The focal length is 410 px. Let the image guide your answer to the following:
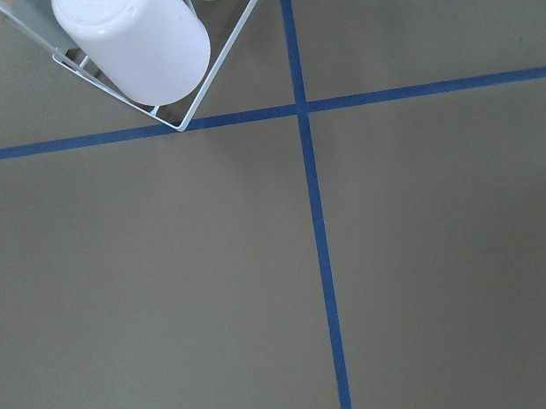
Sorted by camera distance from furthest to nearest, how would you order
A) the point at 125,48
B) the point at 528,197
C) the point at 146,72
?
1. the point at 528,197
2. the point at 146,72
3. the point at 125,48

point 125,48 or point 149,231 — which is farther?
point 149,231

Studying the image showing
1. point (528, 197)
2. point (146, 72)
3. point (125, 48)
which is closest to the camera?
point (125, 48)

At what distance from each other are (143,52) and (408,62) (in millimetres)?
244

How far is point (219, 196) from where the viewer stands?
0.377m

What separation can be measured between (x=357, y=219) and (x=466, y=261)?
105mm

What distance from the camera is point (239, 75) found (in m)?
0.378

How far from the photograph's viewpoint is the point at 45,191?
0.382m

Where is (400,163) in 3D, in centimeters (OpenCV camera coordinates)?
(11.6, -3.7, 37.3)

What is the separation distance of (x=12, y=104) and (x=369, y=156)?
334 mm

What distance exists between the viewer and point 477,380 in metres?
0.369

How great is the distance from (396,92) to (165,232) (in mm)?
247

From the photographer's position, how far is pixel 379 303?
1.221ft

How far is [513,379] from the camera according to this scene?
368 mm

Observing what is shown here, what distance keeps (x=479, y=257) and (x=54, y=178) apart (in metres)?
0.395

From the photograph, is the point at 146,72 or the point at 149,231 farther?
the point at 149,231

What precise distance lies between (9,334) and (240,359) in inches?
8.50

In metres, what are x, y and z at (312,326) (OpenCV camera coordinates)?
(0.036, 0.111, 0.373)

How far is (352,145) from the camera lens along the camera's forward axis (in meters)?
0.375

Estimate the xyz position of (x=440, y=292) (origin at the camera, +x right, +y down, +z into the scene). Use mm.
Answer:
(151, 80, 371)

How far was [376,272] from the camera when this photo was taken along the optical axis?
0.372 m

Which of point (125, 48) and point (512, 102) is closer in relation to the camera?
point (125, 48)

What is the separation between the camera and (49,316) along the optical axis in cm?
38.0
